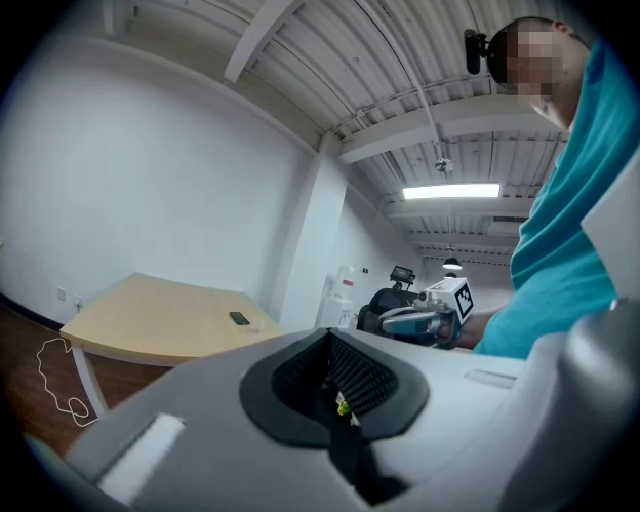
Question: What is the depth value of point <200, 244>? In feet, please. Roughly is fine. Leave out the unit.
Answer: 4

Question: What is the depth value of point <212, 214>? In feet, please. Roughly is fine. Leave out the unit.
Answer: 4

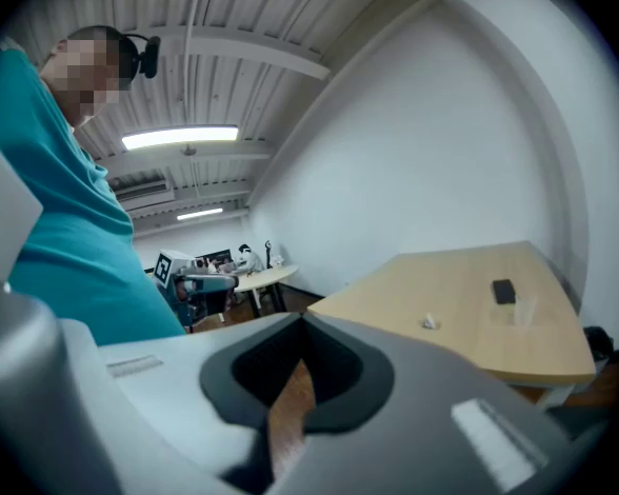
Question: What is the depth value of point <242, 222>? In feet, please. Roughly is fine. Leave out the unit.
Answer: 18

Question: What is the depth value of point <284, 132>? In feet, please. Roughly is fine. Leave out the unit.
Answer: 7

